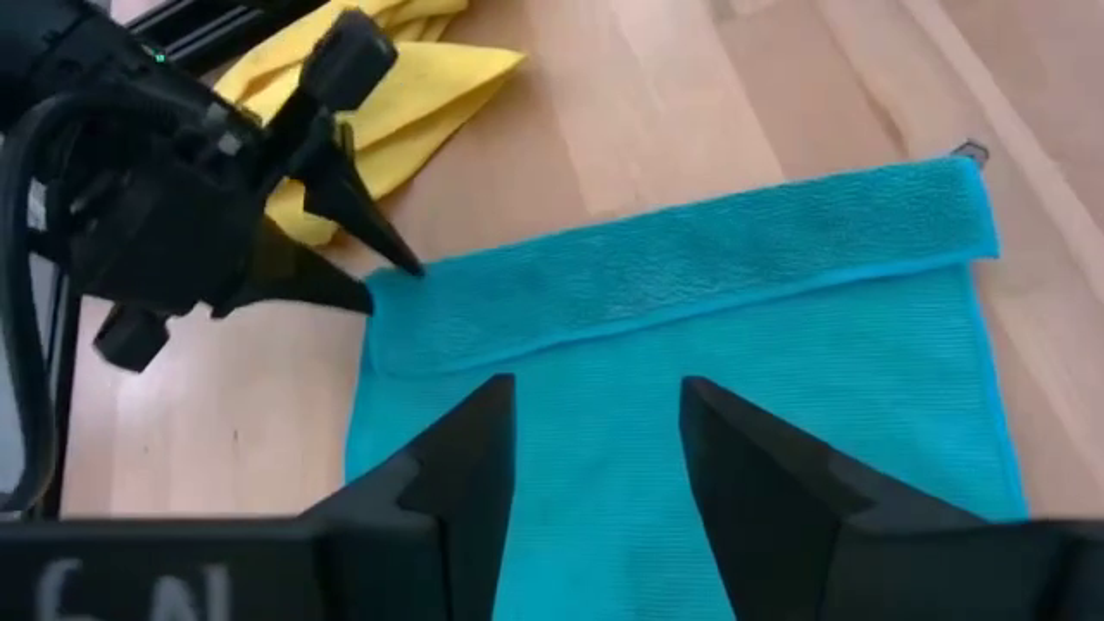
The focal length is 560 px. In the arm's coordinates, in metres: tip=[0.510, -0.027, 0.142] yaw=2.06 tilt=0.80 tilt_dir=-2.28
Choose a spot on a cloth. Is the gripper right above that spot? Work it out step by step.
Cloth: pixel (445, 76)
Spot straight below the gripper: (694, 474)
Offset right in the image ≈ -0.116 m
Offset up in the image ≈ 0.219 m
Image right, in the arm's axes = (cos(yaw), sin(yaw)) = (cos(2.06), sin(2.06)) = (-0.470, 0.883)
Image up, in the arm's axes = (-sin(yaw), cos(yaw)) = (-0.883, -0.470)
Move = offset right · image right + offset up · image up = -0.116 · (-0.470, 0.883) + 0.219 · (-0.883, -0.470) = (-0.139, -0.205) m
Target = tip + move = (0.510, -0.027) + (-0.139, -0.205) = (0.371, -0.232) m
Distance to move = √((-0.139)² + (-0.205)²) = 0.248 m
Lined up (within 0.02 m)? 0.248 ≥ 0.02, so no
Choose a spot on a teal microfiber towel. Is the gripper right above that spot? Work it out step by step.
Teal microfiber towel: pixel (787, 290)
Spot straight below the gripper: (694, 474)
Offset right in the image ≈ 0.047 m
Offset up in the image ≈ 0.075 m
Image right, in the arm's axes = (cos(yaw), sin(yaw)) = (cos(2.06), sin(2.06)) = (-0.470, 0.883)
Image up, in the arm's axes = (-sin(yaw), cos(yaw)) = (-0.883, -0.470)
Move = offset right · image right + offset up · image up = 0.047 · (-0.470, 0.883) + 0.075 · (-0.883, -0.470) = (-0.088, 0.006) m
Target = tip + move = (0.510, -0.027) + (-0.088, 0.006) = (0.422, -0.021) m
Distance to move = √((-0.088)² + 0.006²) = 0.088 m
Lined up (within 0.02 m)? 0.088 ≥ 0.02, so no
